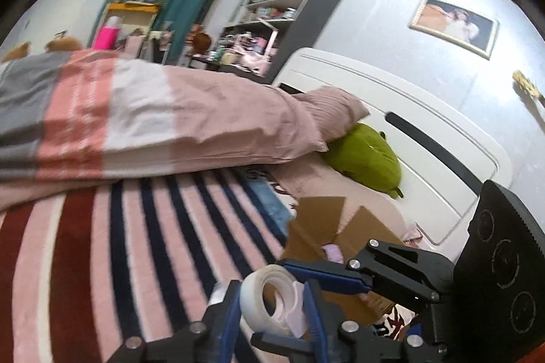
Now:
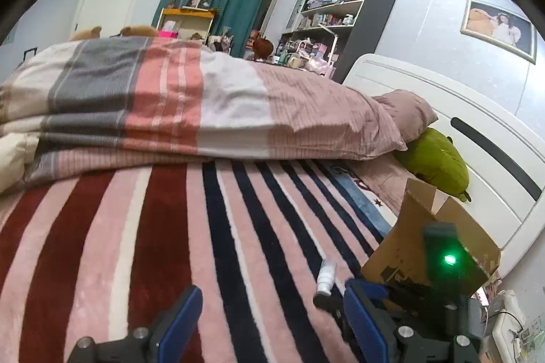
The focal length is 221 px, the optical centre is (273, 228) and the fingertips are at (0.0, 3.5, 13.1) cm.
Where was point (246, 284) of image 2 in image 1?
[139, 315]
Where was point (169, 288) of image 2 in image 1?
[78, 323]
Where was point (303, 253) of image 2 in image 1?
[199, 276]
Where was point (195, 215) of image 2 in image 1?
[98, 244]
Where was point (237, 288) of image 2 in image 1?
[132, 319]
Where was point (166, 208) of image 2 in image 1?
[74, 240]
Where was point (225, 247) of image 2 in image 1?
[122, 277]
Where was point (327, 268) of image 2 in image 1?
[217, 292]
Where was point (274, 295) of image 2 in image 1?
[166, 323]
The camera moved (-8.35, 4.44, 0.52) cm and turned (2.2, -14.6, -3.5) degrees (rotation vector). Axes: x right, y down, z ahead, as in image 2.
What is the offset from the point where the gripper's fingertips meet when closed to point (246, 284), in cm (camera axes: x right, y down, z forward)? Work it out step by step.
Same point in image 1: (139, 315)
Lens distortion: too large to triangulate
Estimated depth ≈ 26.1 cm
Right of the camera ≈ -3.2 cm
Down from the camera ≈ 6.9 cm
From the fingertips = (right, down, depth) - fingertips = (-3.2, 6.9, 26.1) - (0.0, 3.5, 13.1) = (-3.2, 3.4, 13.0) cm
If I closed now, would that point be between the fingertips? no
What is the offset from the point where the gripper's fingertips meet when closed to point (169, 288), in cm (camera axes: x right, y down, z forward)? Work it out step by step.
Same point in image 1: (78, 323)
Lens distortion: too large to triangulate
Estimated depth ≈ 21.9 cm
Right of the camera ≈ -11.5 cm
Down from the camera ≈ 6.7 cm
From the fingertips = (right, down, depth) - fingertips = (-11.5, 6.7, 21.9) - (0.0, 3.5, 13.1) = (-11.5, 3.2, 8.8) cm
If I closed now, would that point be between the fingertips? no
